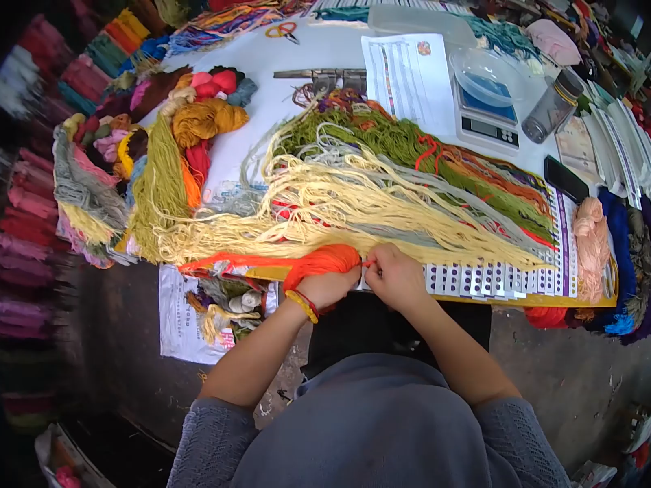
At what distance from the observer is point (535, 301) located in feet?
1.10

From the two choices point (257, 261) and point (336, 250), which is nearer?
point (336, 250)

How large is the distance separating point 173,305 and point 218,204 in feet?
3.06

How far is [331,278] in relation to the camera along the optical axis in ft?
1.10

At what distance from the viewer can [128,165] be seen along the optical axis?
502 mm

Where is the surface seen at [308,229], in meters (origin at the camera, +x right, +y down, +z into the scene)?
(-0.029, -0.023, 0.418)

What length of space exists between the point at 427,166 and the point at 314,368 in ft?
1.47

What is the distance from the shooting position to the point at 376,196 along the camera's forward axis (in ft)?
1.31

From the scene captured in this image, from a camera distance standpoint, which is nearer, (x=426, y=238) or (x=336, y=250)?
(x=336, y=250)

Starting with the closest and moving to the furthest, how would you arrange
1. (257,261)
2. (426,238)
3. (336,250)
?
1. (336,250)
2. (426,238)
3. (257,261)

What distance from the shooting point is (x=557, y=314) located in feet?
1.73

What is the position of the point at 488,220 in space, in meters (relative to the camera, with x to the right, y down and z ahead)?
(0.280, -0.043, 0.365)

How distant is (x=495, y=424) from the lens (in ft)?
0.58

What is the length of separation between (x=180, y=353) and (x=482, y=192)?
1.39m

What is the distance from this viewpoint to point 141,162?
18.78 inches

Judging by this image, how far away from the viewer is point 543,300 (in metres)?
0.33

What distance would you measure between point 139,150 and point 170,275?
0.85m

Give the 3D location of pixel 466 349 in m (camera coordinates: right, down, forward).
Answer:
(0.190, 0.142, 0.280)

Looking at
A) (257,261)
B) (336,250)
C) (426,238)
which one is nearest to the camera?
(336,250)

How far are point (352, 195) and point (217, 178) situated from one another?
303mm

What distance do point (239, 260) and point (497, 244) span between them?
0.46 meters

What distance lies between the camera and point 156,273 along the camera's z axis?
1.17 metres
